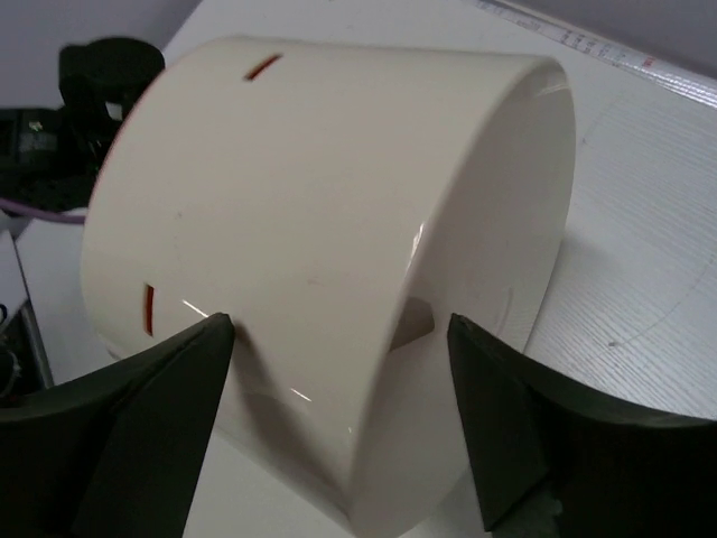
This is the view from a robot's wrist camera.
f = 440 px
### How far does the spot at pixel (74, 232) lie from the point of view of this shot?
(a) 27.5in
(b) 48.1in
(a)

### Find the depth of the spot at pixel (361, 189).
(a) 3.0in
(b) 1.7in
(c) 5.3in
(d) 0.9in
(c)

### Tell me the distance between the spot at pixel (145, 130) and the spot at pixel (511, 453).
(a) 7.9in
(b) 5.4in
(a)

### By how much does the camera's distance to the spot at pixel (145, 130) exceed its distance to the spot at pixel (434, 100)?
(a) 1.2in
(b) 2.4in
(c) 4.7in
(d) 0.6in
(b)

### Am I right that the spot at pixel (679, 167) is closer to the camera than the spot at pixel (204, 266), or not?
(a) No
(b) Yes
(a)

